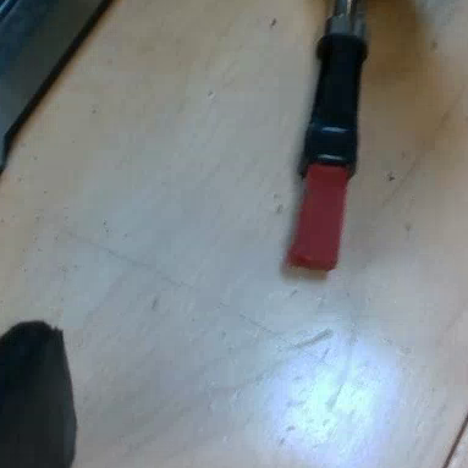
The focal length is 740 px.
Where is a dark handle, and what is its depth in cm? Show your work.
Position in the image: (332, 128)
Edge pixels: (314, 103), (357, 107)
Size in the image = sqrt((357 - 314)^2 + (107 - 103)^2) = 43 px
Physical size: about 2.0 cm
Depth = focal length * physical size / size in the image = 740 * 2.0 / 43 = 34.4 cm
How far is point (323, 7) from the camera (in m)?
0.40
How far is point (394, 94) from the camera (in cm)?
37.8
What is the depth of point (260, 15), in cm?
39.3
